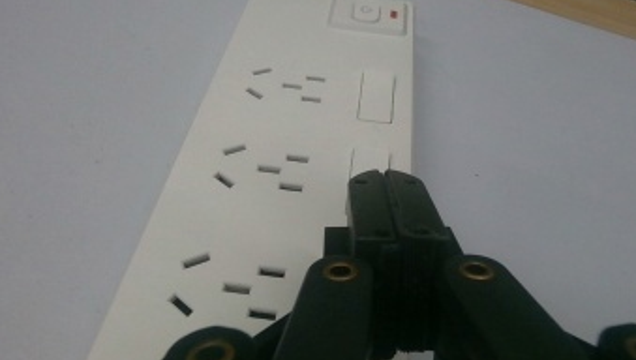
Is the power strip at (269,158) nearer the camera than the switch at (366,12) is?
yes
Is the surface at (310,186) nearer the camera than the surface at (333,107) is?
yes
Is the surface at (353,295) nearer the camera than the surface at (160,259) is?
yes
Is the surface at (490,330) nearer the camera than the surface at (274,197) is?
yes
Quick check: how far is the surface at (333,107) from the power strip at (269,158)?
roughly 3.6 cm
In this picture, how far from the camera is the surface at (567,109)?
roughly 20.6 cm
